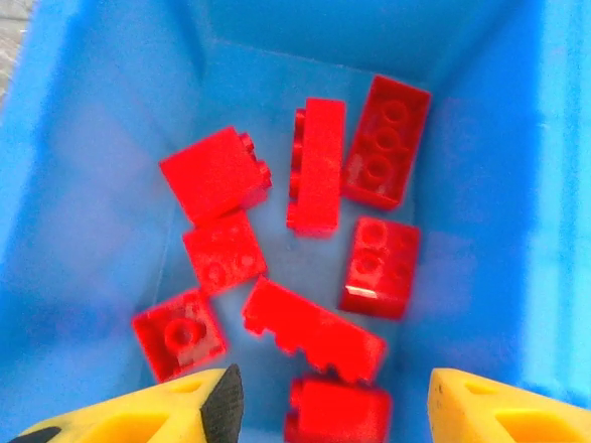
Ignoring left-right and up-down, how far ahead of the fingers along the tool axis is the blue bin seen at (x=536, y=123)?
53 mm

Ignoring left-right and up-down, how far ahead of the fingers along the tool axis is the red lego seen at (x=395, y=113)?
148 mm

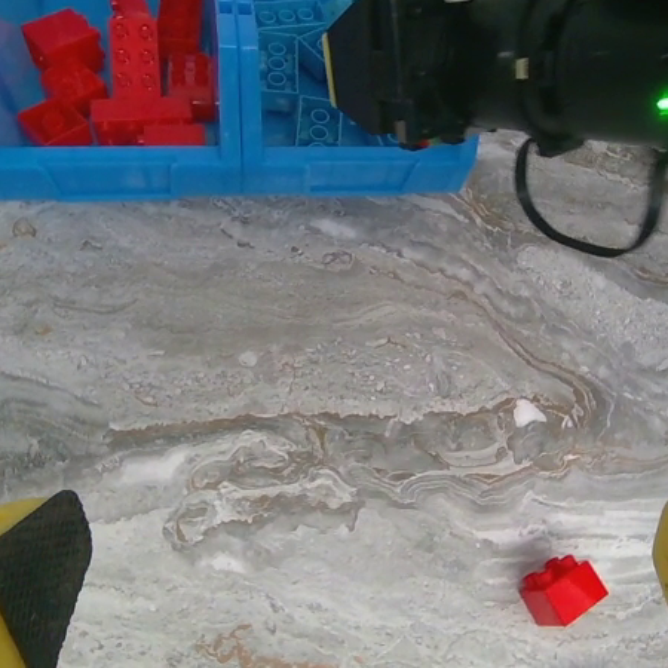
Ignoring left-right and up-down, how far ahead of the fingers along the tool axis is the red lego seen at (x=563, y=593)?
137 mm

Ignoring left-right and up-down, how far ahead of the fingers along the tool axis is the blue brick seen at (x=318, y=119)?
376 mm

